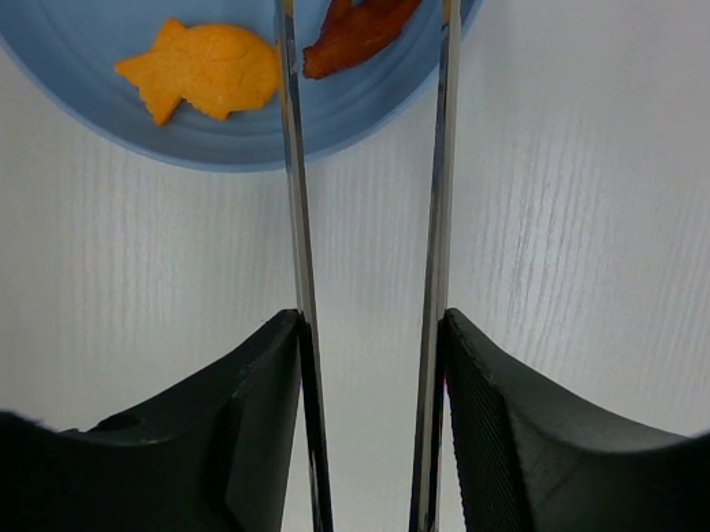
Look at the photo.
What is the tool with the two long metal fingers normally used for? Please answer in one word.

Gripping

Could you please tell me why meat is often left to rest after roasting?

Resting lets the juices settle back through the meat, so less is lost when it is carved.

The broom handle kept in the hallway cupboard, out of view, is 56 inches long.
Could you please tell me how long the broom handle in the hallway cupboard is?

The broom handle is 56 inches long.

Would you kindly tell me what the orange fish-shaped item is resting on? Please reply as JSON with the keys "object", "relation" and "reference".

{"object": "orange fish-shaped item", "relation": "on", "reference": "blue plate"}

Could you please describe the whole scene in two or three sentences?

A round blue dish sits on a pale surface with a faint grain, partly cut off at the top of the photo. It holds an orange fish-shaped item and a reddish-brown item. Two thin metal fingers with black mounts reach in from the bottom edge.

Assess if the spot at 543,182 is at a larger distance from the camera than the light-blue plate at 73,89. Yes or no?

yes

